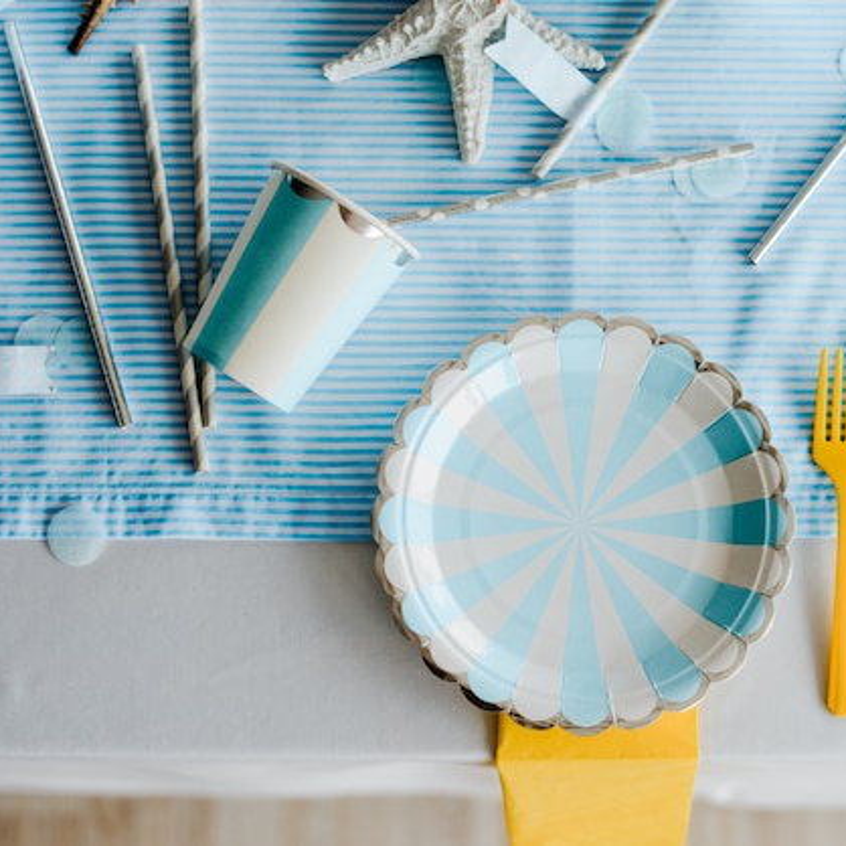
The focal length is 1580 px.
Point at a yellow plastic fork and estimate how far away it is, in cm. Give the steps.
Location: (844, 468)
Endpoints: (840, 351), (844, 715)
Span in pixels = √((844 − 840)² + (715 − 351)²) = 364 px
True span ≈ 16.2 cm
Distance = focal length × true span ÷ span in pixels = 1580 × 16.2 ÷ 364 = 70.3 cm
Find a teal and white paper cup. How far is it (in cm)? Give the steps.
Location: (296, 286)
Endpoints: (235, 379), (351, 203)
Span in pixels = √((351 − 235)² + (379 − 203)²) = 211 px
True span ≈ 8.7 cm
Distance = focal length × true span ÷ span in pixels = 1580 × 8.7 ÷ 211 = 65.1 cm
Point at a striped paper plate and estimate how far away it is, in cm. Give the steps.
Location: (583, 521)
Endpoints: (426, 383), (741, 662)
Span in pixels = √((741 − 426)² + (662 − 383)²) = 421 px
True span ≈ 18.3 cm
Distance = focal length × true span ÷ span in pixels = 1580 × 18.3 ÷ 421 = 68.7 cm
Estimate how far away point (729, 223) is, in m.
0.72
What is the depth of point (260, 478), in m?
0.70
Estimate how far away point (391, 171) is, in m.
0.72
